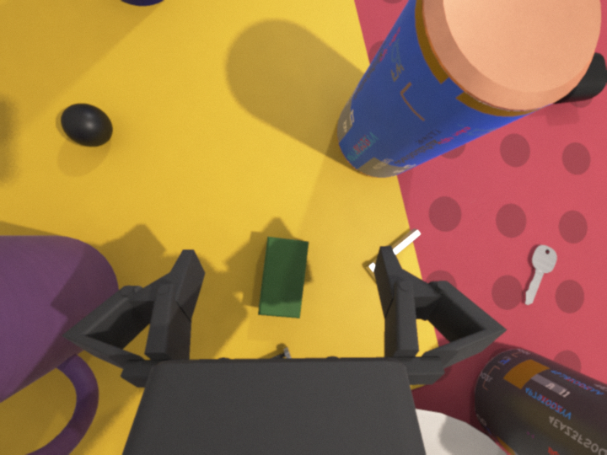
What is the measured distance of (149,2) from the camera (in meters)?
0.191

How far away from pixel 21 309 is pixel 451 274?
254 mm

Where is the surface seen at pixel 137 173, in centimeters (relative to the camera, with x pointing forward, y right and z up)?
(18.9, -11.2, 3.6)

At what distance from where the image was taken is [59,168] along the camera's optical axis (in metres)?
0.183

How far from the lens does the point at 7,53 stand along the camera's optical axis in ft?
0.594

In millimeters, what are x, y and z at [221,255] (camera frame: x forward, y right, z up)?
(195, -57, -20)

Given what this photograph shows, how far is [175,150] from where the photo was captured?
193 mm

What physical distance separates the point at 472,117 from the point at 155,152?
0.609 feet

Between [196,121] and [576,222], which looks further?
[576,222]

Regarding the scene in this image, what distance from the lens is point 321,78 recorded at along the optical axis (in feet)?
0.682

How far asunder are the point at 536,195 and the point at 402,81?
0.646 ft

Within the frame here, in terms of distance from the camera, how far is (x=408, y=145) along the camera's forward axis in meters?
0.140

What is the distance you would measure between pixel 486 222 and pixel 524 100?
15.6 centimetres

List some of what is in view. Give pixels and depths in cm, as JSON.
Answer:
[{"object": "block", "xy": [283, 277], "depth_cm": 18.1}, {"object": "hex key", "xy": [397, 247], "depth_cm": 20.5}, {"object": "ball", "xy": [86, 125], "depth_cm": 16.4}, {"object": "can", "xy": [463, 76], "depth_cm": 9.1}]

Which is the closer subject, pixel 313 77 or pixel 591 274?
pixel 313 77

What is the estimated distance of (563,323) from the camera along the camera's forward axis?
23.2 centimetres

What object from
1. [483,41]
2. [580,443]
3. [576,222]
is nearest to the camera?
[483,41]

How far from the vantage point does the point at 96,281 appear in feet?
0.541
